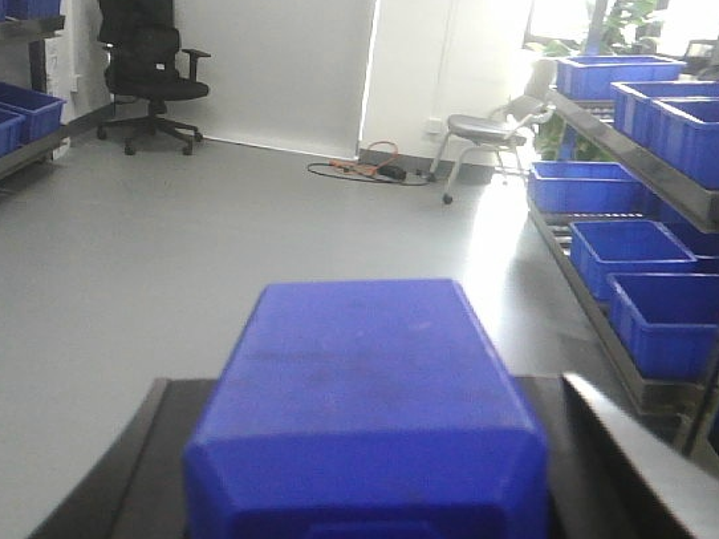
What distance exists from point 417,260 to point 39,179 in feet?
5.858

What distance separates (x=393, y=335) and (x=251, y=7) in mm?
3836

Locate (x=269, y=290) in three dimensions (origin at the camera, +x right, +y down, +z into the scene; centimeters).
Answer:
(-1.5, 0.3, 11.0)

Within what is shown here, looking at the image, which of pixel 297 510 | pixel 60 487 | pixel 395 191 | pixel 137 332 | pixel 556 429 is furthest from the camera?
pixel 395 191

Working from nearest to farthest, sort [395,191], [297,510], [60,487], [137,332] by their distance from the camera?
[297,510]
[60,487]
[137,332]
[395,191]

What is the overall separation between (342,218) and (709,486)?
9.728ft

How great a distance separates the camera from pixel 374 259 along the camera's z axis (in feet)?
8.684

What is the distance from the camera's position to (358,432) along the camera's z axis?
0.072 m

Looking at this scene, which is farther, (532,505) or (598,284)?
(598,284)

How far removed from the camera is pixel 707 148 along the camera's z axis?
1555 millimetres

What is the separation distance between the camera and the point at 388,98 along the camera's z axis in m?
3.677

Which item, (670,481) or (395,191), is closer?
(670,481)

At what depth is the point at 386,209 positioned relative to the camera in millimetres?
3209

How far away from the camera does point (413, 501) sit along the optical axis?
65 mm

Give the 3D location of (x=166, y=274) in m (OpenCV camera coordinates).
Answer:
(-0.682, 0.016, 2.333)

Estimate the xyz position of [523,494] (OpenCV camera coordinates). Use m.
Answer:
(0.016, 0.022, 0.066)

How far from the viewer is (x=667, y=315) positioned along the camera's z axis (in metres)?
1.952

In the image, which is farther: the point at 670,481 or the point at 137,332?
the point at 137,332

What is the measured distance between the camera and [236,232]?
273.9 cm

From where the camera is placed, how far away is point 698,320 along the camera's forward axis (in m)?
1.945

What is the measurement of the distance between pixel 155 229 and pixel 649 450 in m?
2.739

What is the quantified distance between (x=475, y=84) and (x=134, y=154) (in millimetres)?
1900
